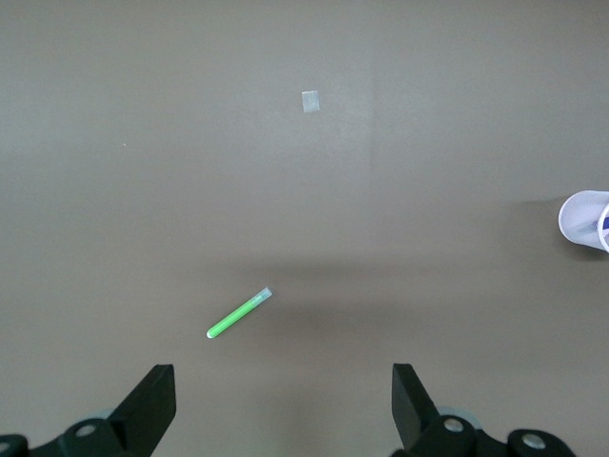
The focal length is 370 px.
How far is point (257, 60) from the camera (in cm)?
55.0
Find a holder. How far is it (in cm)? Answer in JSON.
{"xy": [579, 220], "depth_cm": 51.3}
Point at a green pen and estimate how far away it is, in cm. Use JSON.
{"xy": [240, 314], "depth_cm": 61.0}
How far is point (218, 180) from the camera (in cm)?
58.4
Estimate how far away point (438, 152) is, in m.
0.55
